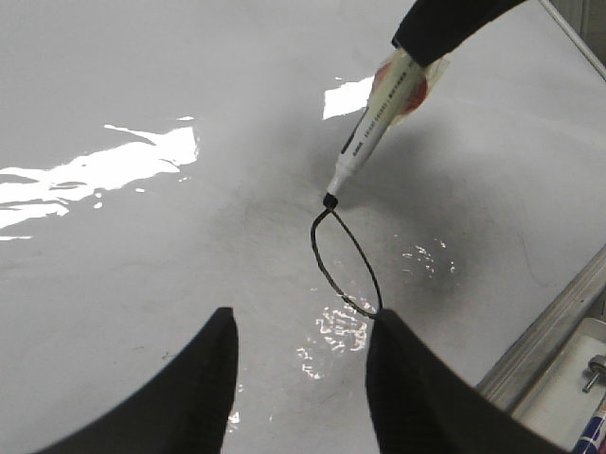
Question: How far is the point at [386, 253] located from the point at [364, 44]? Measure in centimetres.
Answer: Roughly 17.4 cm.

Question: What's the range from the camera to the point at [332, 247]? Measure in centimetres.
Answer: Roughly 25.4 cm.

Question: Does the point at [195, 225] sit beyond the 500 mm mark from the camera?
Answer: No.

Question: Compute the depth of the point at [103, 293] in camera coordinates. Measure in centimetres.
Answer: Roughly 19.0 cm.

